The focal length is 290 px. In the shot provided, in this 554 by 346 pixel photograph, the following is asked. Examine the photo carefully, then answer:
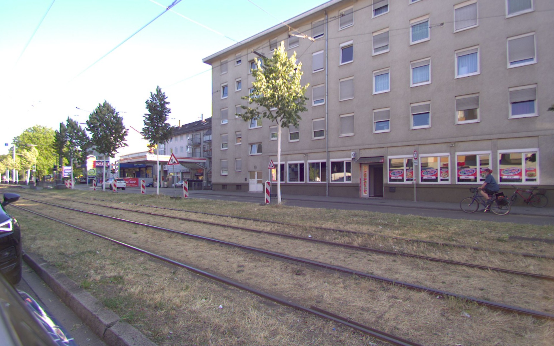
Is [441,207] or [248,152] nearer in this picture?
[441,207]

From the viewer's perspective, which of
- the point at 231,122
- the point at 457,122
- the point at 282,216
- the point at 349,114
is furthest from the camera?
the point at 231,122

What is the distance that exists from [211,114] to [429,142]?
2253cm

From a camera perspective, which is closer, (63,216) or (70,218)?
(70,218)

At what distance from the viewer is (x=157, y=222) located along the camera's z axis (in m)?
9.46

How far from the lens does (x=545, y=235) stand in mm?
6489

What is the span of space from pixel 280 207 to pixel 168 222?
4800 millimetres

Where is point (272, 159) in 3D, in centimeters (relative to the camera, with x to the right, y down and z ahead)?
(-3, -111, 2660)

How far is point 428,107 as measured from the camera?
1822 centimetres

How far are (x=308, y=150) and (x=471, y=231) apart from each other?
17324 millimetres

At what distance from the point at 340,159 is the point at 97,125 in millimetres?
22268

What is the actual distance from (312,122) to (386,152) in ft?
21.9

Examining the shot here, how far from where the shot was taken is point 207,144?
191ft

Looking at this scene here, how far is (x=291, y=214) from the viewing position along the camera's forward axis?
10903 mm

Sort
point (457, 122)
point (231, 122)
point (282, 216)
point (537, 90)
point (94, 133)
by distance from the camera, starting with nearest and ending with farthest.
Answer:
point (282, 216) < point (537, 90) < point (457, 122) < point (94, 133) < point (231, 122)

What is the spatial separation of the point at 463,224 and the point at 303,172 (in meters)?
22.1

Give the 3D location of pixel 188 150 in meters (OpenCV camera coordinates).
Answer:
(-18.49, -4.69, 63.22)

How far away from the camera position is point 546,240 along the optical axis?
6.13m

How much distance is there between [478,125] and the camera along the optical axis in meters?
16.4

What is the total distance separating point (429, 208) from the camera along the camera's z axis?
15.2 meters

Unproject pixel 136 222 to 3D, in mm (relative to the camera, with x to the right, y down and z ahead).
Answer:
(-4300, 1567, 9124)

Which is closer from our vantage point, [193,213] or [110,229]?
[110,229]

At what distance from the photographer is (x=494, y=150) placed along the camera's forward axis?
52.4 feet
